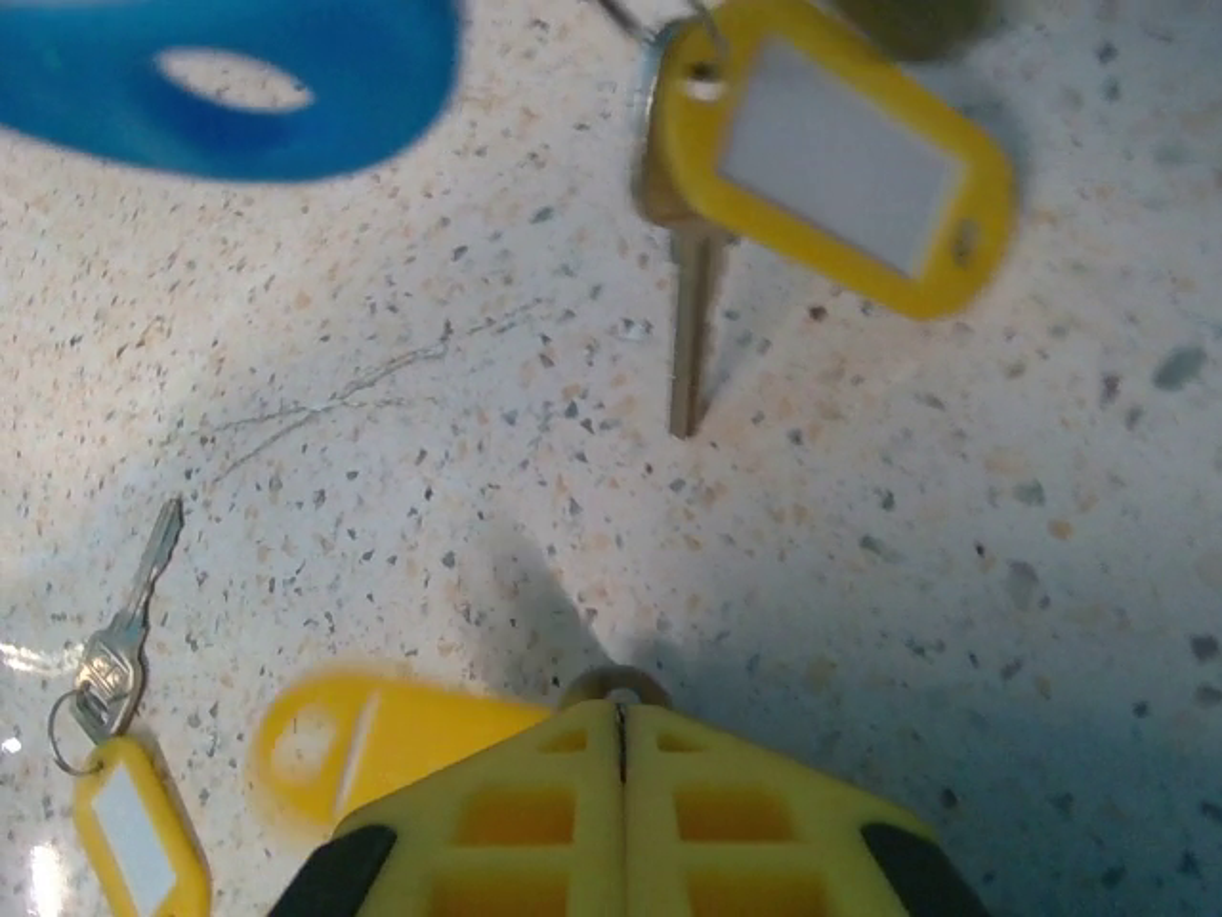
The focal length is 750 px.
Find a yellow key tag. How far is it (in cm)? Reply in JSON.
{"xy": [804, 144], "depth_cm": 7.6}
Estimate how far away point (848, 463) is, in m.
0.10
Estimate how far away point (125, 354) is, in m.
0.19
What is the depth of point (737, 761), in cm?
7.5
